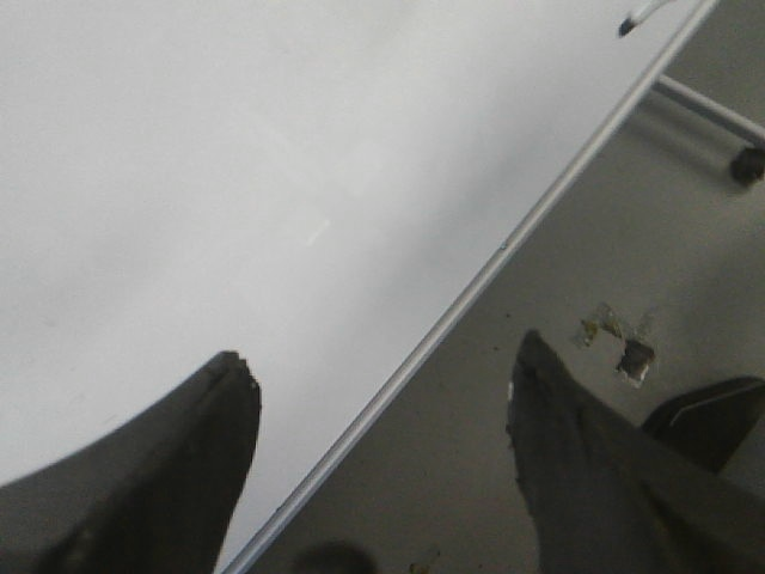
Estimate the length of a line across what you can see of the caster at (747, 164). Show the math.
Physical size ~ 8.1 cm
Edge pixels: (747, 147), (747, 187)
Size in the image = 187 - 147 = 40 px
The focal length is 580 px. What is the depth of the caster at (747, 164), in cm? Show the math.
Distance = focal length * physical size / size in the image = 580 * 8.1 / 40 = 117.5 cm
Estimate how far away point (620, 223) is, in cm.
116.4
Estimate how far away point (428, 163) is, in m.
0.40
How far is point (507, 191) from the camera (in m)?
0.46
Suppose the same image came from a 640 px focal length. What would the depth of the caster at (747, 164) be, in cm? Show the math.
Distance = focal length * physical size / size in the image = 640 * 8.1 / 40 = 129.6 cm
